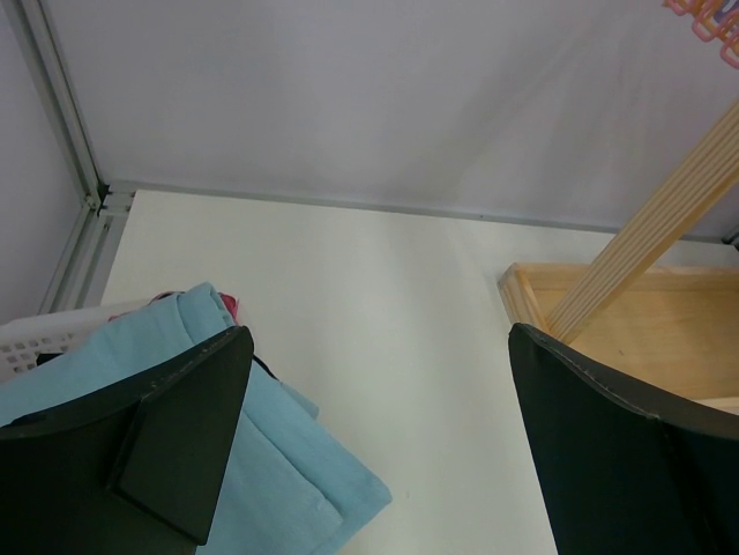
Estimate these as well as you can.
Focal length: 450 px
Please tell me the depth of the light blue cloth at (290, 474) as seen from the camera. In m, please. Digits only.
0.296
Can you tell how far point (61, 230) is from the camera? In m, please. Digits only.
0.595
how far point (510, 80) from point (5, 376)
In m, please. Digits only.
0.664
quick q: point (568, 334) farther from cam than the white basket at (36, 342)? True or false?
true
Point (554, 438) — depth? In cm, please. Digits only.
11.0
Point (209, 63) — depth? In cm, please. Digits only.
54.6
